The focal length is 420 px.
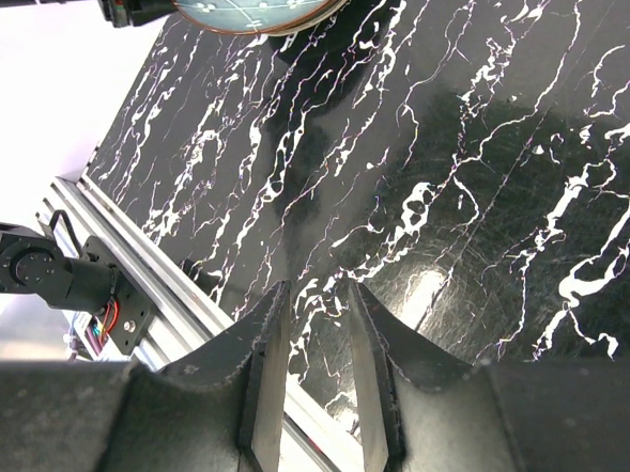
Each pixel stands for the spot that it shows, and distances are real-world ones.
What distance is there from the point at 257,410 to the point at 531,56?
345 mm

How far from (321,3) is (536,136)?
250mm

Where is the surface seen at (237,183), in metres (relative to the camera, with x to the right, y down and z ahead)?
(-0.085, -0.059, 0.466)

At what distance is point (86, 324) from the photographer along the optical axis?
0.563m

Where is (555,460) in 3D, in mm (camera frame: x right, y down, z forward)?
(17, 16, 29)

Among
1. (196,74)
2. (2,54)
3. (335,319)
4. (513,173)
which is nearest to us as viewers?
(513,173)

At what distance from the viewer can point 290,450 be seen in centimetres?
34.8

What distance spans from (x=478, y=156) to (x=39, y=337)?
2.156ft

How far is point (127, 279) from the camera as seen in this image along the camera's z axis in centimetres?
52.2

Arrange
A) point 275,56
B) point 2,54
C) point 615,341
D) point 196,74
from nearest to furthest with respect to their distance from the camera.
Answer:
point 615,341 → point 275,56 → point 196,74 → point 2,54

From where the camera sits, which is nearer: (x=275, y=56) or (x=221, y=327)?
(x=221, y=327)

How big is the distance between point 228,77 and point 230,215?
0.618 ft

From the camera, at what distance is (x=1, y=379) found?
3.4cm

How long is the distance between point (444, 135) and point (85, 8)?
623mm

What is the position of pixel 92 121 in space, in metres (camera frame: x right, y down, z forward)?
(-0.373, -0.193, 0.705)

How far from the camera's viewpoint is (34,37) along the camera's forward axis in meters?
0.631

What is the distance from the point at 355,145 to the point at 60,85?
0.559 meters

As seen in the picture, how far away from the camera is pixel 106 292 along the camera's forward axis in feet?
1.689

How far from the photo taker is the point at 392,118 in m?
0.374

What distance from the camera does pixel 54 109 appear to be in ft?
2.261

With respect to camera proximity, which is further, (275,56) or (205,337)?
(275,56)

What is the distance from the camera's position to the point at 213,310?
0.439 m
